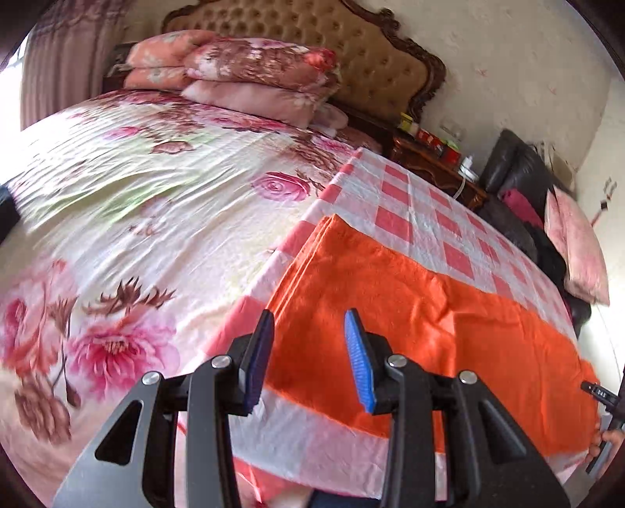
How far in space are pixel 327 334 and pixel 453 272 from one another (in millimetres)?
222

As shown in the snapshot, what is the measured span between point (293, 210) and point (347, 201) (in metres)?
0.187

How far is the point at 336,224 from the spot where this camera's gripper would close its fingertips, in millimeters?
126

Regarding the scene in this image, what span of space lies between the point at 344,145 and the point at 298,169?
42.3 centimetres

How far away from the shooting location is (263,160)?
584mm

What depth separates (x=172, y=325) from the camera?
0.249 m

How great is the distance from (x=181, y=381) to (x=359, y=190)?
339 mm

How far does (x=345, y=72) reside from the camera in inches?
42.44

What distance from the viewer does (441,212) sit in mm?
419

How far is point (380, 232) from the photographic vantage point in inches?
11.35

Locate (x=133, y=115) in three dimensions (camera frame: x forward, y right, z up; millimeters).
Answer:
(615, -681, 546)

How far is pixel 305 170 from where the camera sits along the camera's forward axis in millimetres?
623

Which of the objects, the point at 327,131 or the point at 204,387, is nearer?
the point at 204,387

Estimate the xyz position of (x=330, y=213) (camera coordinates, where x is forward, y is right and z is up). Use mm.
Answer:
(279, 22, 52)

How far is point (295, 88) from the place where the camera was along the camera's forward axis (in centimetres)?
78.4

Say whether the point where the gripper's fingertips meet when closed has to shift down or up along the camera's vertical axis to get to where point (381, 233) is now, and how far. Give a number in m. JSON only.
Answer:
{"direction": "up", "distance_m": 0.065}

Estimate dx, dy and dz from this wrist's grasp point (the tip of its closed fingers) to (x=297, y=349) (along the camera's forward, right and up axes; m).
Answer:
(0.014, -0.009, -0.022)

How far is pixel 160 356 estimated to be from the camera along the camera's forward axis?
8.56 inches

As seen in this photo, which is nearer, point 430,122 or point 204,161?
point 204,161

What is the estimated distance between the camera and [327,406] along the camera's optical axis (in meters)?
0.125

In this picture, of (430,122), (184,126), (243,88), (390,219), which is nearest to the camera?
(390,219)

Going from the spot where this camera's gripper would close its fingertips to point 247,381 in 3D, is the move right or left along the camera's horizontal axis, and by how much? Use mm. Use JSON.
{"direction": "left", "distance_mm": 21}

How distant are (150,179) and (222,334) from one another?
1.401 ft

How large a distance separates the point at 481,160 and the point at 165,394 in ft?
5.786

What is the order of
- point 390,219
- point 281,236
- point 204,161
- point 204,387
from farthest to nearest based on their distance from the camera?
point 204,161
point 281,236
point 390,219
point 204,387

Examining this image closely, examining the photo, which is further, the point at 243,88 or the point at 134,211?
the point at 243,88

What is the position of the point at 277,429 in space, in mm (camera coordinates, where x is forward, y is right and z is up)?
(116, -20, -101)
